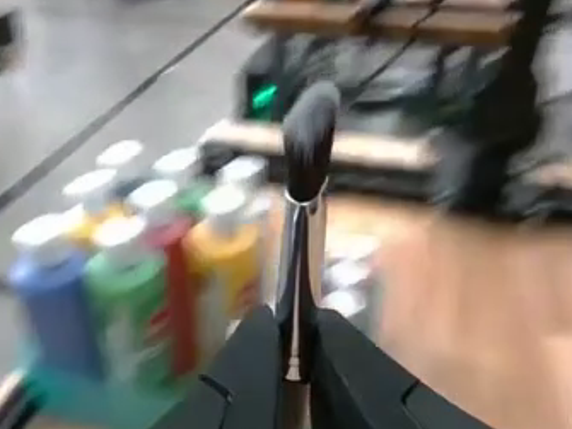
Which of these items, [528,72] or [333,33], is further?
[333,33]

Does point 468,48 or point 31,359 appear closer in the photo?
point 31,359

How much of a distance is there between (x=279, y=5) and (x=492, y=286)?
1.340m

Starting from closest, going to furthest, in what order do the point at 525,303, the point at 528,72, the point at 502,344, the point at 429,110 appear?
the point at 502,344 → the point at 525,303 → the point at 528,72 → the point at 429,110

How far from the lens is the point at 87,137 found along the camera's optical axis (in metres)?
2.801

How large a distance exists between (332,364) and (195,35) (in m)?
4.602

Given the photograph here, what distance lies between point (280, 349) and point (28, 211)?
2351 mm

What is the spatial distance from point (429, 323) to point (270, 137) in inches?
16.20

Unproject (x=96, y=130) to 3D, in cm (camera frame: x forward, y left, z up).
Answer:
(286.8, 99.9, 43.8)

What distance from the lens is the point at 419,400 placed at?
2.76 inches

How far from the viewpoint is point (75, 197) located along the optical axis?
15.41 inches

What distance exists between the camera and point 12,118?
2954mm

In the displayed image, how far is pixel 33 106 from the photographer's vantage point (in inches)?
122.18

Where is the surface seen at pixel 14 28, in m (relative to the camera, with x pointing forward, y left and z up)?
(3.793, 1.901, 1.301)

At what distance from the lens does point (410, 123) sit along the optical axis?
2.557 meters

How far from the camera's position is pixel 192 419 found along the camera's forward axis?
0.063 metres

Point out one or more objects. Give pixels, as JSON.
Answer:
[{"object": "thin dark paintbrush", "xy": [294, 229]}]

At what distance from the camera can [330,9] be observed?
166.5cm
